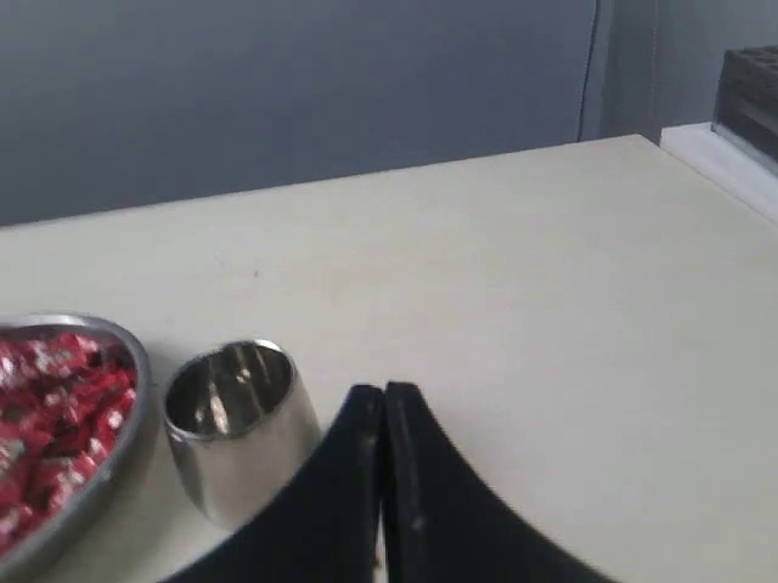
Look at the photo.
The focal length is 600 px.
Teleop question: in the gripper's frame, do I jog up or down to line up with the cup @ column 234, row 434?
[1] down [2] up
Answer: 1
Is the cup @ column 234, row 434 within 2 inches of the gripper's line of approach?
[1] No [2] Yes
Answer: 1
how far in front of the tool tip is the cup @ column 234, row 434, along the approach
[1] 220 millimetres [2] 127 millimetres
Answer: 2
